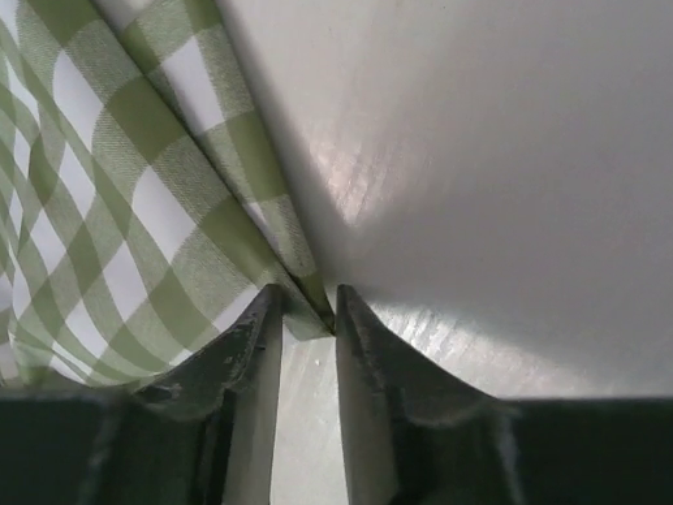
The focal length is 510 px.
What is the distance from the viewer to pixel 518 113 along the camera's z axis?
99mm

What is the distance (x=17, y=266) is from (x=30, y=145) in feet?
0.307

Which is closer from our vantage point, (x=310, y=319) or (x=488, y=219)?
(x=488, y=219)

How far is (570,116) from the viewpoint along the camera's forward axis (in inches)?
3.71

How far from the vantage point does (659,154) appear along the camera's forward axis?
0.291ft

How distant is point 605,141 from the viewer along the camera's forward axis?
9.3 cm

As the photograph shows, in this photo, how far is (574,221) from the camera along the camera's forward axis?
4.07 inches

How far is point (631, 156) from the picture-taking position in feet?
0.300

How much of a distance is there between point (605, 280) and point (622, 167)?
2.5 cm

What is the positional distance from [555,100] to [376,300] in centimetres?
7.4

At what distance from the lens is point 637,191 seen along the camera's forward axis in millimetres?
94

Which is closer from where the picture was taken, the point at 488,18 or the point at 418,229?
the point at 488,18

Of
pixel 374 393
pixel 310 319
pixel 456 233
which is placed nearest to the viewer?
pixel 374 393

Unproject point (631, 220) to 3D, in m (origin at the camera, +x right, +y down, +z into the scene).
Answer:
(0.055, -0.006, 0.097)

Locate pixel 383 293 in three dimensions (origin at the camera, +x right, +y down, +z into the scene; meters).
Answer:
(0.013, 0.011, 0.145)

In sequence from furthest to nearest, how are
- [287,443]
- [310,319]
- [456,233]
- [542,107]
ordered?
[287,443], [310,319], [456,233], [542,107]

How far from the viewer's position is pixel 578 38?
0.286 ft

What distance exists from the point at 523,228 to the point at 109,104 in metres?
0.124

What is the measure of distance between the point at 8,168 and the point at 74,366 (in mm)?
114

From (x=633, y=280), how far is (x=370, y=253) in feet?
0.205

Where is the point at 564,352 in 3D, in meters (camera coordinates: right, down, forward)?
(0.052, 0.023, 0.119)

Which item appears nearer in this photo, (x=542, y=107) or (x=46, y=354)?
(x=542, y=107)

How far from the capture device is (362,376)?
0.085m
